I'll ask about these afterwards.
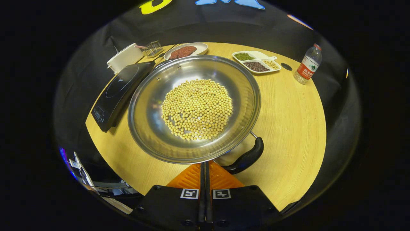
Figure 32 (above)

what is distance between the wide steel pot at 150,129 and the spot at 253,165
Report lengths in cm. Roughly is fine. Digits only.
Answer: 22
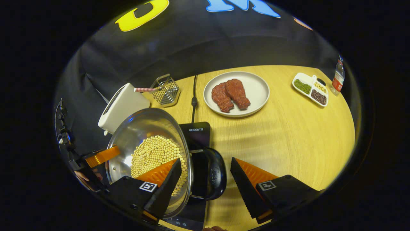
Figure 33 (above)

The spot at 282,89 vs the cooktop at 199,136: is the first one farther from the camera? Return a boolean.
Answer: true
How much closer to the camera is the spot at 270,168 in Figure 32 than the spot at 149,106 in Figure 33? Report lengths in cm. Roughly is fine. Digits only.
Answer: 26
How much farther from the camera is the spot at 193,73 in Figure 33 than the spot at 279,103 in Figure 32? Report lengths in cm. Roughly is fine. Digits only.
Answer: 25
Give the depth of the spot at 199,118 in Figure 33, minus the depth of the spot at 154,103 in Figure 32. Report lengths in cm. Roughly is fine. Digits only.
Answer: 8
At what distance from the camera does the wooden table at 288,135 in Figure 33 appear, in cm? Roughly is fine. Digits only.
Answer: 19
